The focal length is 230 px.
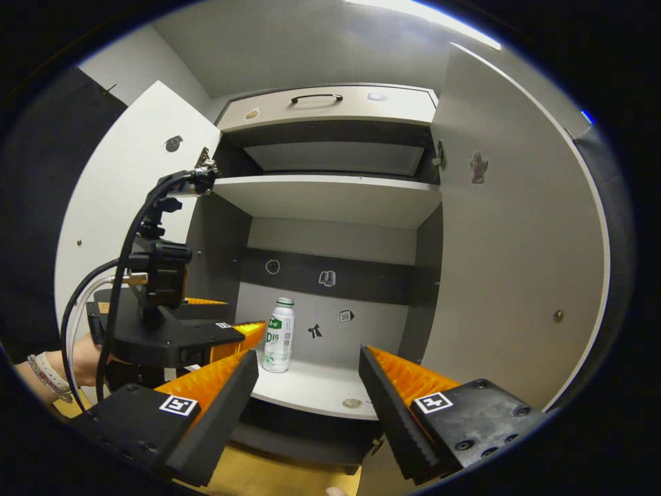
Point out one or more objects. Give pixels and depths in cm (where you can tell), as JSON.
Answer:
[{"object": "bottle", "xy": [279, 335], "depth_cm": 40.9}, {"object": "wooden tabletop", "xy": [268, 479]}, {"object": "drawer", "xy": [330, 110], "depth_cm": 37.1}]

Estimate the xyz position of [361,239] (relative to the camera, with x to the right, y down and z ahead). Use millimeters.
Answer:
(81, -26, 574)

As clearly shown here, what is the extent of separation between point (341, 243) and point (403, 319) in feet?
0.93

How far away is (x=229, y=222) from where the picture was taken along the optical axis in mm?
522

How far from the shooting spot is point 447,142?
264mm

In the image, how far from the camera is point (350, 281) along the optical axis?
0.56m

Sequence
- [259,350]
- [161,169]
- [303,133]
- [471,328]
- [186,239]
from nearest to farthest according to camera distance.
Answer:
[471,328]
[161,169]
[186,239]
[303,133]
[259,350]

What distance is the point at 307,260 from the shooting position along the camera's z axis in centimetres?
58.1

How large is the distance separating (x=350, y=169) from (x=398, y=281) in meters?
0.38

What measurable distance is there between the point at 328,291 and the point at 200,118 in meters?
0.57

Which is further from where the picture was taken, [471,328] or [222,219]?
[222,219]

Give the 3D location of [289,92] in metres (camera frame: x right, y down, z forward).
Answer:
(-0.085, -0.442, 0.411)

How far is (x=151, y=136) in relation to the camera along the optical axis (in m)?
0.23

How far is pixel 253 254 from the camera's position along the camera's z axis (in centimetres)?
60.4

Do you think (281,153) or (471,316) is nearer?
(471,316)

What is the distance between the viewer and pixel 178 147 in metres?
0.30

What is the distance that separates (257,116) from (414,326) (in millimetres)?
635

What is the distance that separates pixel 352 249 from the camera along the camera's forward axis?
1.876ft
